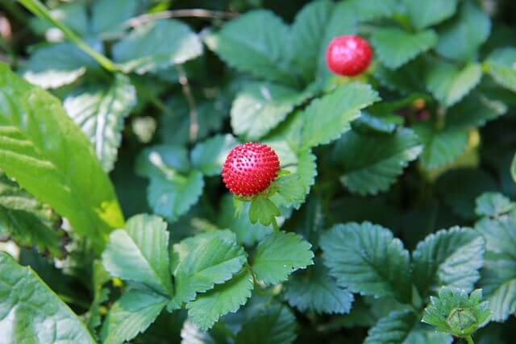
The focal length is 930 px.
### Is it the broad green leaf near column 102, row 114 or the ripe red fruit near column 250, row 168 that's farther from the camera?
broad green leaf

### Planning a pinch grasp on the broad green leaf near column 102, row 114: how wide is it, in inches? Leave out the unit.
0.6

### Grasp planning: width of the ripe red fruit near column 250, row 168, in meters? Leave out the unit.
0.012

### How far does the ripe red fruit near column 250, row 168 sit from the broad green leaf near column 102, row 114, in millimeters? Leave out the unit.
70

